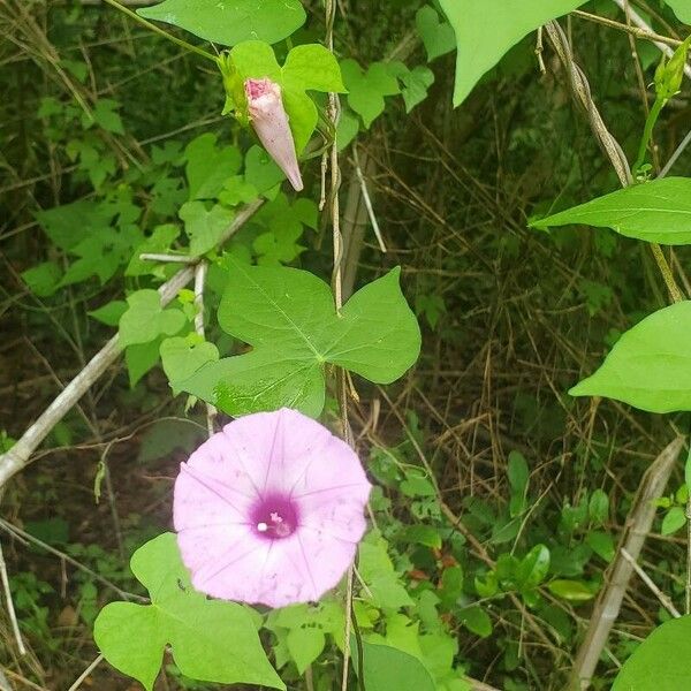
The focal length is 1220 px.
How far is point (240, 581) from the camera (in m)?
0.368
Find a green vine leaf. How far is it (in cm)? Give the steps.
Pixel: (304, 339)
Edge pixels: (180, 382), (412, 318)
Apparent size = sqrt((412 - 180)**2 + (382 - 318)**2) = 241 px
Physical size ~ 8.5 cm
Distance = focal length * physical size / apparent size = 1220 * 8.5 / 241 = 43.0 cm
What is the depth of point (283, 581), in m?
0.365
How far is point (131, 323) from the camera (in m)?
0.542
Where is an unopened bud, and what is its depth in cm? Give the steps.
Pixel: (273, 126)
Edge pixels: (255, 80), (298, 191)
Apparent size = sqrt((298 - 255)**2 + (191 - 80)**2) = 119 px
Physical size ~ 4.2 cm
Distance = focal length * physical size / apparent size = 1220 * 4.2 / 119 = 43.1 cm
